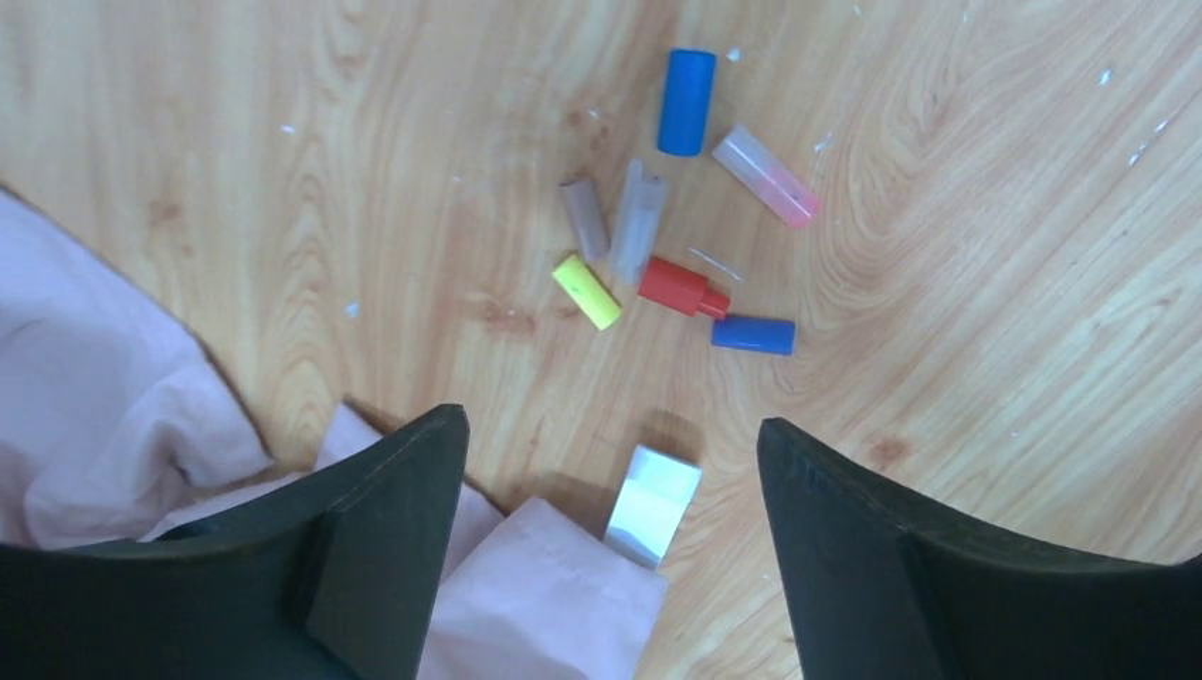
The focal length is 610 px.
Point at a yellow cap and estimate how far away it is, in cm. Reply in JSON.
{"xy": [581, 286], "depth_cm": 23.8}
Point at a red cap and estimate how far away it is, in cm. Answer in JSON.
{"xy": [673, 286], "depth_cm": 22.9}
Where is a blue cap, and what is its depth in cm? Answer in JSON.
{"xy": [691, 63], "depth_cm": 18.6}
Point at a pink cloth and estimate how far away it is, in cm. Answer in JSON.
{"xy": [126, 432], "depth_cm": 32.7}
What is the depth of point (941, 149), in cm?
18.8
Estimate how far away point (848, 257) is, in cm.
21.3
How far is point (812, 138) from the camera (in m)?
0.197
